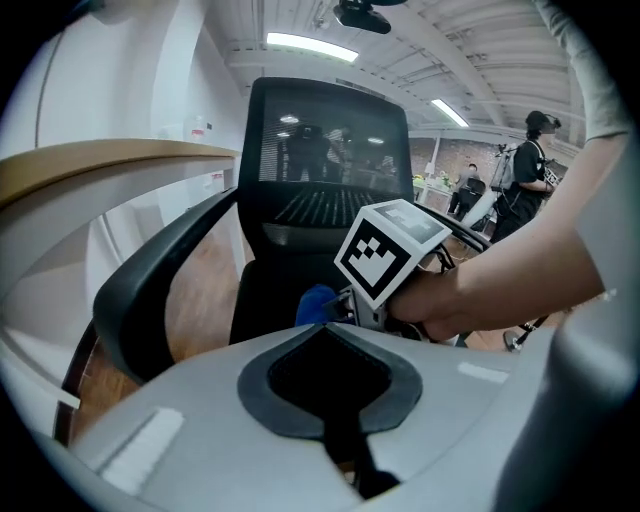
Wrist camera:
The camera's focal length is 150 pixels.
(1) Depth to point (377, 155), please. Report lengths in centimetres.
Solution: 37.6 cm.
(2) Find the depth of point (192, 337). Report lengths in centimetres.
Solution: 56.0 cm.
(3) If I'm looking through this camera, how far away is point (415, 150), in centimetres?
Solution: 404.8 cm.
